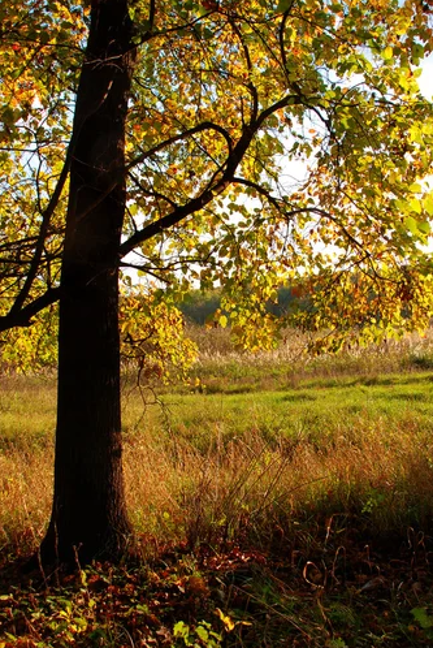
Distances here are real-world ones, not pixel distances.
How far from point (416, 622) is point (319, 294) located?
2.81 metres

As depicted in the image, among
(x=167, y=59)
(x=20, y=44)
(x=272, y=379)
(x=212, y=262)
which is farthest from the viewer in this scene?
(x=272, y=379)

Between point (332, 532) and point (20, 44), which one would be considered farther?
point (332, 532)

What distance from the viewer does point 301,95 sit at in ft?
12.3

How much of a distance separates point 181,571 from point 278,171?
3.81 meters

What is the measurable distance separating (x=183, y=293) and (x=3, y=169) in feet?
7.66

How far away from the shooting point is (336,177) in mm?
5138

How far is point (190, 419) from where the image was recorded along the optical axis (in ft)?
41.2

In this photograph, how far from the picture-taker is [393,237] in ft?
14.1

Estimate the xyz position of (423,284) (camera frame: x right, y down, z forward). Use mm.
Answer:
(1716, -330, 4664)

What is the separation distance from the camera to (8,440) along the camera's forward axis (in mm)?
12016

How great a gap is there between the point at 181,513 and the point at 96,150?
325 cm

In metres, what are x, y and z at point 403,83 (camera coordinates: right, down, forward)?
(1.23, -1.57, 3.64)

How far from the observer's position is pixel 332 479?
18.7 ft

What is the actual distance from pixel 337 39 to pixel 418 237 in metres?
1.57

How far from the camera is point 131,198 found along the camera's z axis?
495 cm

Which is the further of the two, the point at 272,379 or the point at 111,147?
the point at 272,379

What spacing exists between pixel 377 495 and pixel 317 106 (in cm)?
345

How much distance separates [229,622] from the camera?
11.2 feet

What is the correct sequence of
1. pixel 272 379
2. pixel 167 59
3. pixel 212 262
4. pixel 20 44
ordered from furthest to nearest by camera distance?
pixel 272 379 → pixel 167 59 → pixel 212 262 → pixel 20 44

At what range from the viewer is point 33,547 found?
501cm

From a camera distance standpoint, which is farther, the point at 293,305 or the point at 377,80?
the point at 293,305

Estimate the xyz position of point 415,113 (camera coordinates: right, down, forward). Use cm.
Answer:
(137, -145, 383)
